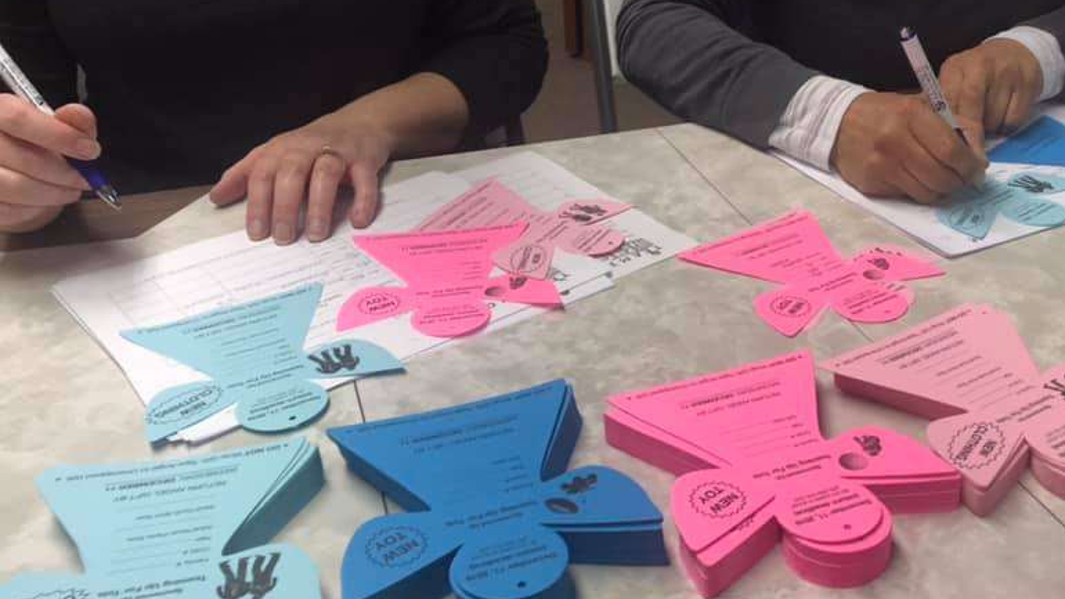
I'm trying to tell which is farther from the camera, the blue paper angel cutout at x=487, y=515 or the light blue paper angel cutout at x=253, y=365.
The light blue paper angel cutout
